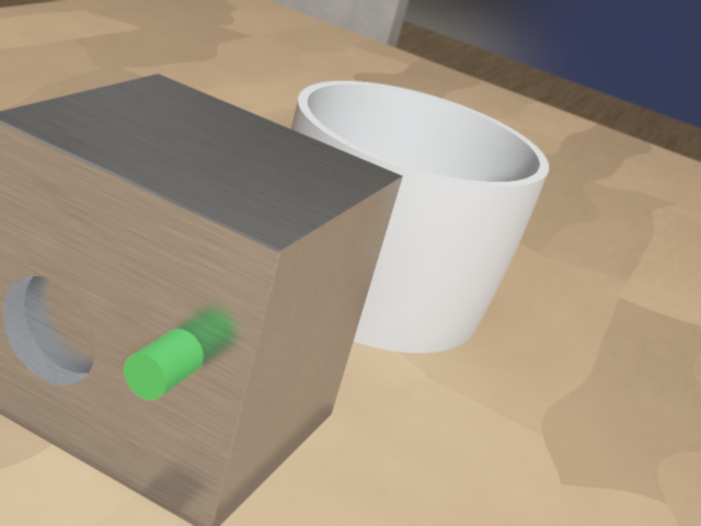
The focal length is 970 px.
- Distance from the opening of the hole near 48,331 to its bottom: 0.7 cm
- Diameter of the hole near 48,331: 2.8 cm
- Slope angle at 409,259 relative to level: 86 deg
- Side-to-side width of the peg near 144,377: 1.1 cm
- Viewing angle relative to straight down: 64 deg
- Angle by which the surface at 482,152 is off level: 89 deg
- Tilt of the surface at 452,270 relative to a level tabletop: 86 deg
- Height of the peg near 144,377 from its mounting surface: 1.4 cm
